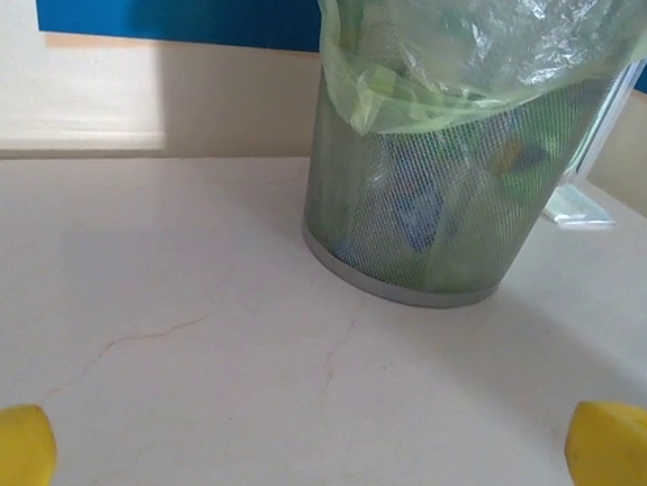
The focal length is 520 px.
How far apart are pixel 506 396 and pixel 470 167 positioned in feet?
0.56

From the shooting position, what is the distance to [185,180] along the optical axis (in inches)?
22.47

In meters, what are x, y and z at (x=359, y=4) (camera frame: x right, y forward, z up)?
(0.023, 0.331, 0.154)

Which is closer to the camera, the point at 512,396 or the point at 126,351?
the point at 126,351

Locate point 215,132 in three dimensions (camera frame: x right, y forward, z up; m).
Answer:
(-0.137, 0.647, 0.140)

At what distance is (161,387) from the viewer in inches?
13.20

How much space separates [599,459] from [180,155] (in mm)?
621

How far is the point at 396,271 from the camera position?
44.0 cm

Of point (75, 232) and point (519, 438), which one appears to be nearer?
point (519, 438)

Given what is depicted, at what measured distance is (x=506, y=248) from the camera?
456 millimetres

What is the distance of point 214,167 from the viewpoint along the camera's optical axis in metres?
0.61

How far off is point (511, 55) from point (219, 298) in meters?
0.28

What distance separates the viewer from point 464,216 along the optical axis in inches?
16.00

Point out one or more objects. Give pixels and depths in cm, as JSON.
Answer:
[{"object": "bin", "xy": [457, 215], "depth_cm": 40.4}]

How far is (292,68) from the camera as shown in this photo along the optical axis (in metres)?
0.64

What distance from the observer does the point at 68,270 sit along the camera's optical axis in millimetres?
412

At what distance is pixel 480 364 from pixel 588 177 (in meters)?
0.61

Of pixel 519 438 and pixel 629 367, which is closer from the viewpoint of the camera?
pixel 519 438
